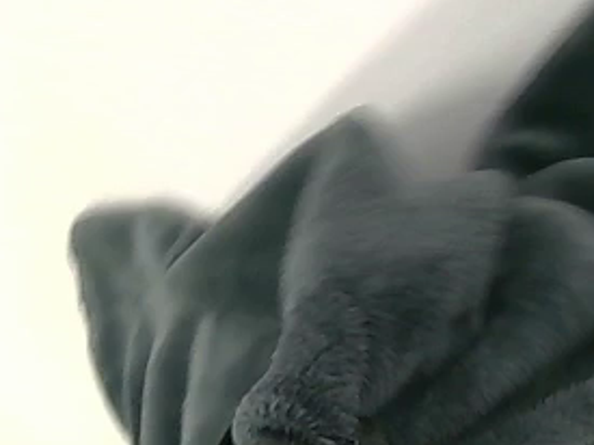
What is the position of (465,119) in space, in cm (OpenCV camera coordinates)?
(8.2, -4.8, 41.2)

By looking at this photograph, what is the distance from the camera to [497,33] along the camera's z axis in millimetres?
408

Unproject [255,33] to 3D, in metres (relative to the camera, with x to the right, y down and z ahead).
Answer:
(-0.022, -0.103, 0.487)

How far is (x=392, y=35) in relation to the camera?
0.442 meters

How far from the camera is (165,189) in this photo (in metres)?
0.527

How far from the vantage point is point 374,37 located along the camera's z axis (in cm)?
44.7

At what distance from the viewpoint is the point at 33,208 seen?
1.963 feet

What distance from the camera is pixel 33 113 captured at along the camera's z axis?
592 mm

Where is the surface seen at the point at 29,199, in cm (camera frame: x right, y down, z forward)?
(-18.5, -1.3, 60.0)

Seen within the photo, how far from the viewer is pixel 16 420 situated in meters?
0.631

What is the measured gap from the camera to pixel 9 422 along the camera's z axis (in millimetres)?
636

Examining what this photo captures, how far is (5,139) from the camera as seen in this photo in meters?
0.609
